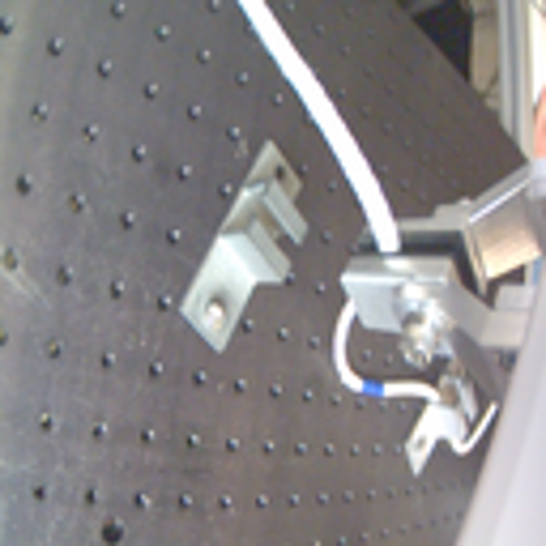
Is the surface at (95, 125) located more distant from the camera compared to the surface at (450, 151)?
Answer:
nope
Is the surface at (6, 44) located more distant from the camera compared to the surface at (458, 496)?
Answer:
nope
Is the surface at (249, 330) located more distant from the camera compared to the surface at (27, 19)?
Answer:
yep
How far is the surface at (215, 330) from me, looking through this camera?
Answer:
approximately 8.9 inches
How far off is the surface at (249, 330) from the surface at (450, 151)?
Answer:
approximately 9.3 inches
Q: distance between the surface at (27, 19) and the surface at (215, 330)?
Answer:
approximately 5.7 inches
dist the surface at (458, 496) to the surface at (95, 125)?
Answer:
approximately 15.2 inches
